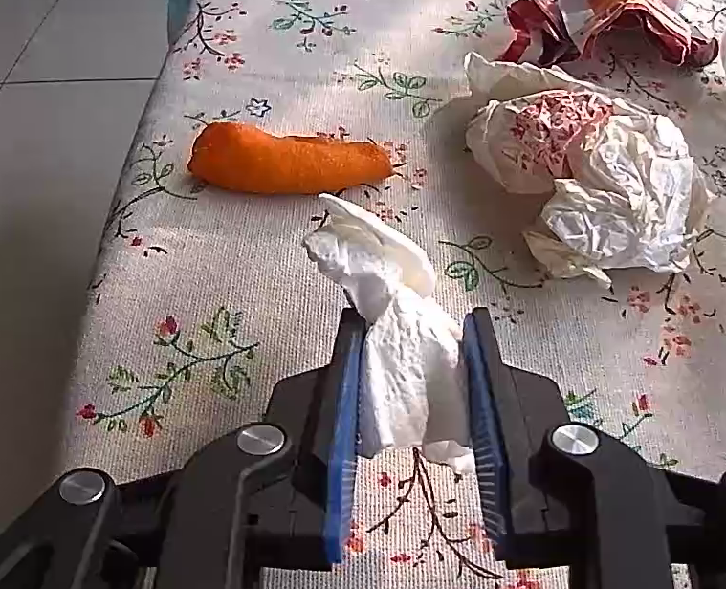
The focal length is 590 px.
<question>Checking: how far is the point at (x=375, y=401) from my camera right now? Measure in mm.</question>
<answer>I'd say 108 mm.</answer>
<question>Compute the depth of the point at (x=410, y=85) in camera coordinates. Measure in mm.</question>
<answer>Around 226 mm.</answer>
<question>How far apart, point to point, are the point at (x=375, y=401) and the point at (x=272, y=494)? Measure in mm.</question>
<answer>Somewhere around 35 mm.</answer>
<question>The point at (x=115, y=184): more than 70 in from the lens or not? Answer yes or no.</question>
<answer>No</answer>
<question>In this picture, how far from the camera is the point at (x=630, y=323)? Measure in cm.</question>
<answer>17.3 cm.</answer>
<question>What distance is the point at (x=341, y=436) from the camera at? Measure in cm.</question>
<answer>It's about 8.7 cm away.</answer>
